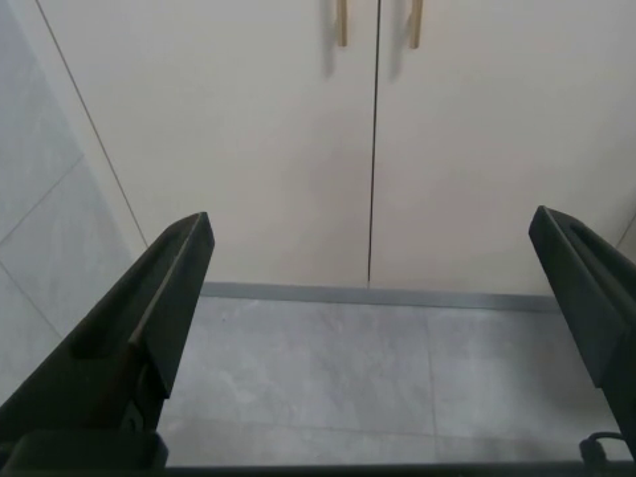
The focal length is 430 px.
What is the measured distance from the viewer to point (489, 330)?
835 millimetres

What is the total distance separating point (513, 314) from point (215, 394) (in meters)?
0.602

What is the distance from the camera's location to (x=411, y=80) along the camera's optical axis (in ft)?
1.709

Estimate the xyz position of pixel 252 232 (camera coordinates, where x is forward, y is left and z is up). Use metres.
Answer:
(0.728, 0.107, 0.009)

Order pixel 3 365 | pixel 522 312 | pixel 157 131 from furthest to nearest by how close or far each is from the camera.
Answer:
pixel 522 312 > pixel 157 131 > pixel 3 365

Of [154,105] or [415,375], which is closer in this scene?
[154,105]

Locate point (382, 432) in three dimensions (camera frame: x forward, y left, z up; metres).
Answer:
(0.706, -0.108, -0.323)

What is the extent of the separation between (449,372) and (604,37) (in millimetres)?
572

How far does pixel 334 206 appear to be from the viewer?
2.198ft

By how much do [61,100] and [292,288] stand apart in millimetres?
505

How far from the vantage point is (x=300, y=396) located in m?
0.765

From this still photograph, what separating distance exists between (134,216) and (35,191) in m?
0.175

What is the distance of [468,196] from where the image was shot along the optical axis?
629mm

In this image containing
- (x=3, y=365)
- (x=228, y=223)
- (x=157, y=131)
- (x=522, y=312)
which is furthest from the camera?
(x=522, y=312)

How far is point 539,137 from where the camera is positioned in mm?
550

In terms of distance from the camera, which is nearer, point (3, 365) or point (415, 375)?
point (3, 365)

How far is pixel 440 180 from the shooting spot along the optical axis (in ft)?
2.023

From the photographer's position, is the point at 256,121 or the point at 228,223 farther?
the point at 228,223

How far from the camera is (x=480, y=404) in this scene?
0.727 metres

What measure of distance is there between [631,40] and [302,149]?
16.08 inches

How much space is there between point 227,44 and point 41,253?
0.361 metres

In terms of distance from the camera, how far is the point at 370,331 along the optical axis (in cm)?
85.4

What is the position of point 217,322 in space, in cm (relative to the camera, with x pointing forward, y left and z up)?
(89.0, 20.2, -17.2)
